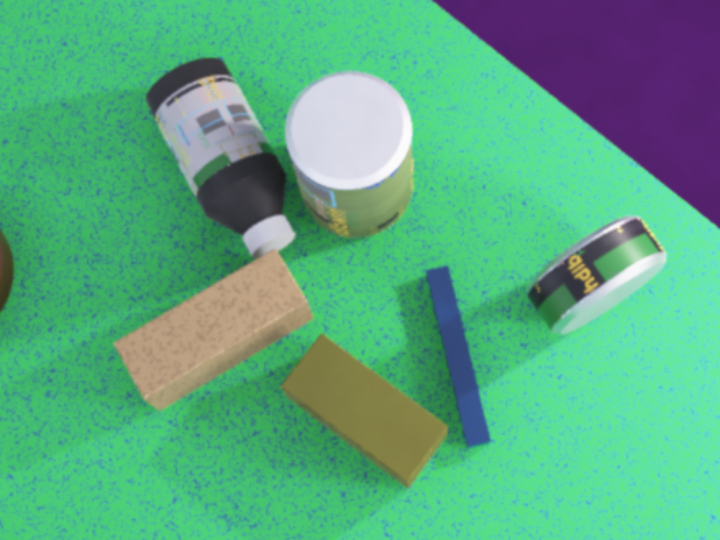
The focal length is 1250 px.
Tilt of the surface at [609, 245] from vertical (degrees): 82
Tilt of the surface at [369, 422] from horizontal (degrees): 0
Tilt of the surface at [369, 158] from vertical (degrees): 90
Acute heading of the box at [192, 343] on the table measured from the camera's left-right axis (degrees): 31
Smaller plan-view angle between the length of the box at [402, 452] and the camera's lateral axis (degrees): 37
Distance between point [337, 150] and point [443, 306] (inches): 5.3
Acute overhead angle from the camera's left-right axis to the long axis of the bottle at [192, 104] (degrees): 62
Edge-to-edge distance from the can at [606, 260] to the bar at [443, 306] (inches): 1.8
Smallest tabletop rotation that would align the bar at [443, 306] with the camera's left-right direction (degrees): 78
